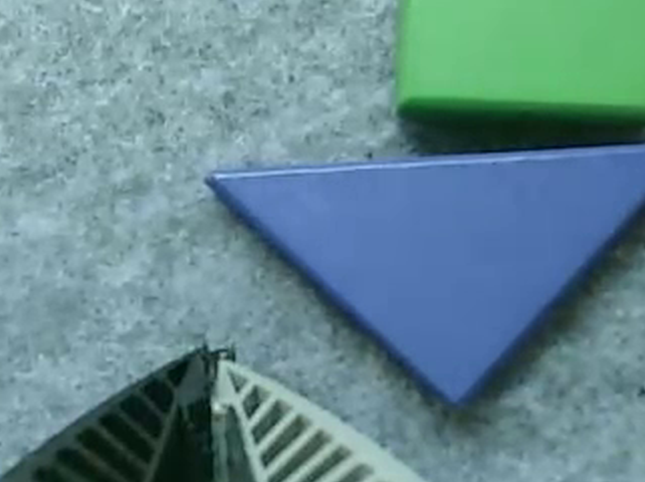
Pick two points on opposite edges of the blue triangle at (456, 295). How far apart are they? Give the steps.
True span ≈ 3.1 cm
Opposite edges: (447, 158), (463, 400)
Apparent span = √((463 - 447)² + (400 - 158)²) = 243 px
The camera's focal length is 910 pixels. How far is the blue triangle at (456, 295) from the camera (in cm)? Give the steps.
Depth = focal length × true span / apparent span = 910 × 3.1 / 243 = 11.6 cm
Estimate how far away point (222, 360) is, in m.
0.121
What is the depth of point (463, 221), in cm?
11.7
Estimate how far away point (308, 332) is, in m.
0.127
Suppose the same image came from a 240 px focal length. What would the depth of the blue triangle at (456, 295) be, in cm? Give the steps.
Depth = focal length × true span / apparent span = 240 × 3.1 / 243 = 3.1 cm
